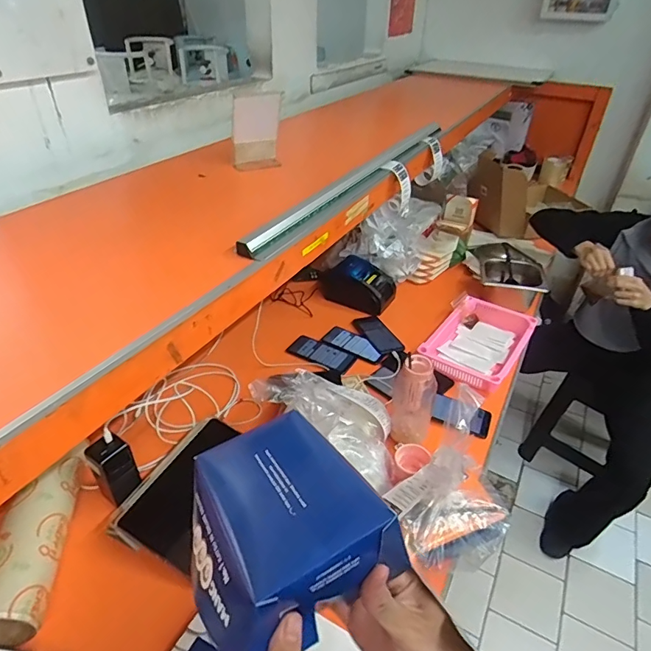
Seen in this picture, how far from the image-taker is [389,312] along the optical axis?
1342 mm

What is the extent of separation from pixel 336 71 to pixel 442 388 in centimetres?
125.7

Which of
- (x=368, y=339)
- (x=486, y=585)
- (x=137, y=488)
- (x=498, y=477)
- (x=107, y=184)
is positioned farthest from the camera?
(x=498, y=477)

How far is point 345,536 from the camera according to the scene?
31.0cm

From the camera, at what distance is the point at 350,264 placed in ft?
4.185

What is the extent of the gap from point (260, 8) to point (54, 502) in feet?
4.409

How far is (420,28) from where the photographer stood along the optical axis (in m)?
2.209

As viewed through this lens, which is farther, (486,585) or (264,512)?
(486,585)

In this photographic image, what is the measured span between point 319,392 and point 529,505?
1309 mm

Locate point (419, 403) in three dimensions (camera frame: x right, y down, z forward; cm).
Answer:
(18.2, 15.2, 88.0)

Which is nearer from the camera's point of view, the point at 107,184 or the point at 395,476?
the point at 395,476

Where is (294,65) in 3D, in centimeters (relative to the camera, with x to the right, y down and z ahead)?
(-9.8, -82.9, 145.1)

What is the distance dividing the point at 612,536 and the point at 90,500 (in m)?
1.688

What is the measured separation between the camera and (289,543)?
12.42 inches

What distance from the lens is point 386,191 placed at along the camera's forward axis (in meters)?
1.057

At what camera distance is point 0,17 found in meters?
0.723

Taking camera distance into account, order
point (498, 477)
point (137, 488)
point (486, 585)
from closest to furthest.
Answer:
point (137, 488) < point (486, 585) < point (498, 477)

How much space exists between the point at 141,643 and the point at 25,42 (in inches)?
37.66

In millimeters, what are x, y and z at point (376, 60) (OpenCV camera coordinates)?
(215, -1113, 1910)

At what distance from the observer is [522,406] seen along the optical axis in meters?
2.122

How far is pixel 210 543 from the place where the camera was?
1.135ft

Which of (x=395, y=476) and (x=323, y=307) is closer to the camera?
(x=395, y=476)

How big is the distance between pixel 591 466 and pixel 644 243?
2.894 feet
